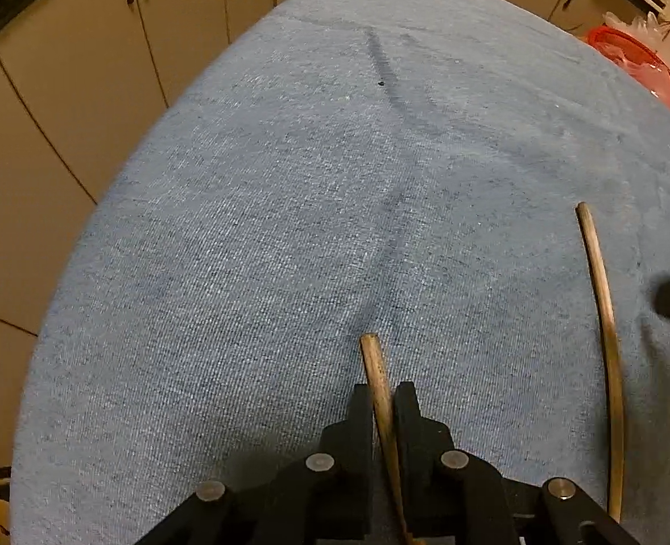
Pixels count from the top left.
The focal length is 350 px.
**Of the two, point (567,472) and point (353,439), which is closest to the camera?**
point (353,439)

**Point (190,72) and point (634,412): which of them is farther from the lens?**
point (190,72)

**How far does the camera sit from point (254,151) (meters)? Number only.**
0.16

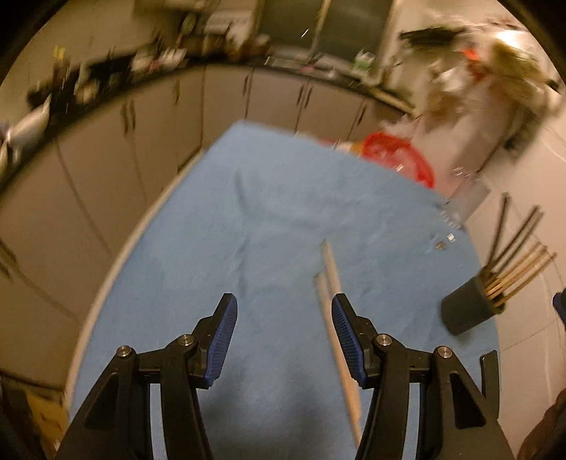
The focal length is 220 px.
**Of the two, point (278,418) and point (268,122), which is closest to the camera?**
point (278,418)

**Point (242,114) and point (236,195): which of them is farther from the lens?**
point (242,114)

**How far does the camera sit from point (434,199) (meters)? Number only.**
0.50

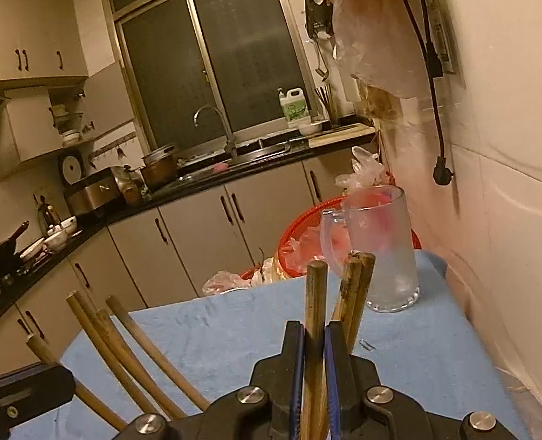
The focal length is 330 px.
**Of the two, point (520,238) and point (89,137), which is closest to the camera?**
point (520,238)

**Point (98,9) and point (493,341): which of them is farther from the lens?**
point (98,9)

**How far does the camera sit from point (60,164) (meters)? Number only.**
1.86

